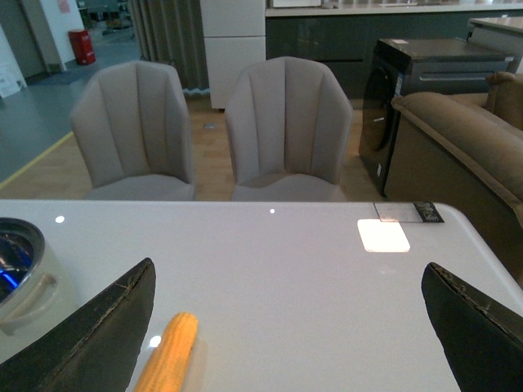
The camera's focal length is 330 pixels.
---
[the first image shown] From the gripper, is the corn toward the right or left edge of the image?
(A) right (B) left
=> B
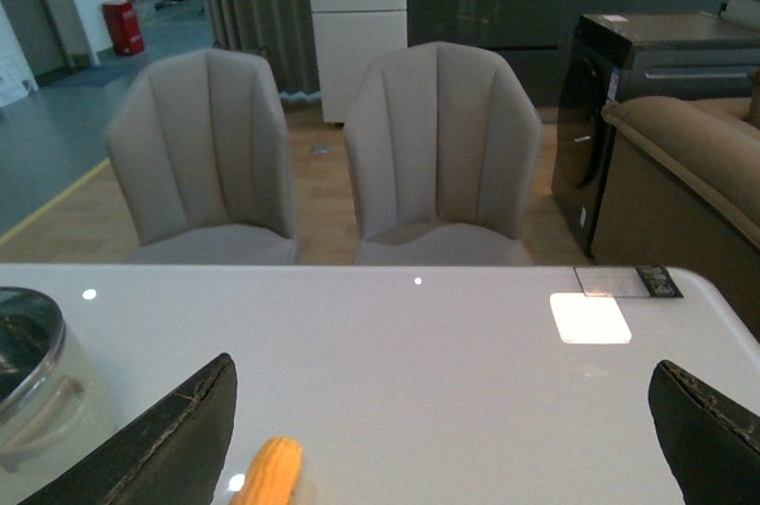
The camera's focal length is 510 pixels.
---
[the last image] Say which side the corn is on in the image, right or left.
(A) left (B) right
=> A
